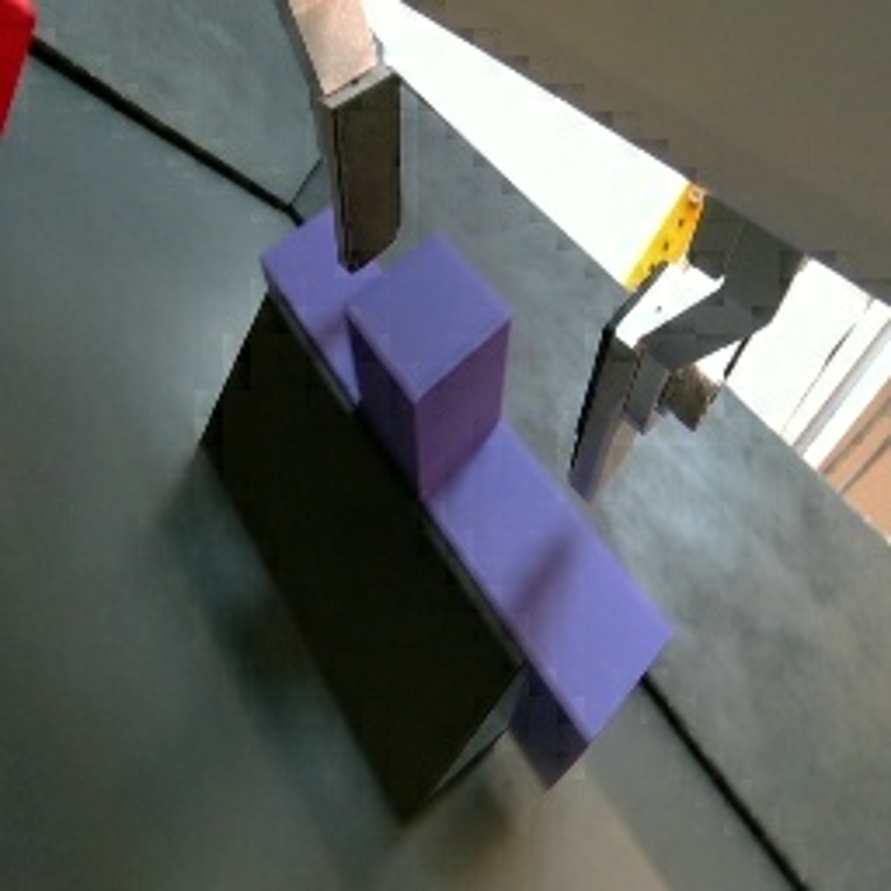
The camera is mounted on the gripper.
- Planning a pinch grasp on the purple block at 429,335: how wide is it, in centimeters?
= 4.4
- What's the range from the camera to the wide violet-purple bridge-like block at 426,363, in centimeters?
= 12.7
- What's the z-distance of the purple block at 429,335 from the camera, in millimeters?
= 130
